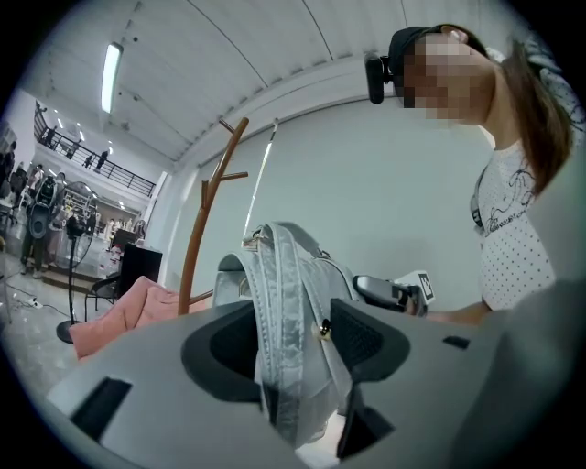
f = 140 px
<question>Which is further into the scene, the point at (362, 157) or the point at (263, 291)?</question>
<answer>The point at (362, 157).</answer>
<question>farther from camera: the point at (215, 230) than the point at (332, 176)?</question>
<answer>Yes.</answer>
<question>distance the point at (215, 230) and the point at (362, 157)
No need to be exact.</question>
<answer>1.30 m.</answer>
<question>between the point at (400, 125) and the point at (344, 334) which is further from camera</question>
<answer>The point at (400, 125).</answer>
